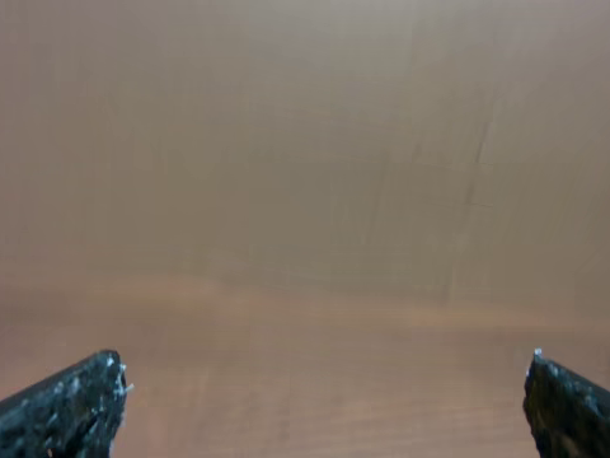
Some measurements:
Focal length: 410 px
the spot at pixel (x=444, y=186) camera distance = 629 millimeters
real distance the spot at pixel (x=296, y=130) to the spot at pixel (x=104, y=185) = 281 millimeters
closest to lens, the spot at pixel (x=555, y=351) or the spot at pixel (x=517, y=286) = The spot at pixel (x=555, y=351)
Distance (the spot at pixel (x=444, y=186), the spot at pixel (x=303, y=101)) = 250 millimeters
depth at the spot at pixel (x=104, y=185) = 599 millimeters
the spot at pixel (x=296, y=130) camera range = 594 millimeters
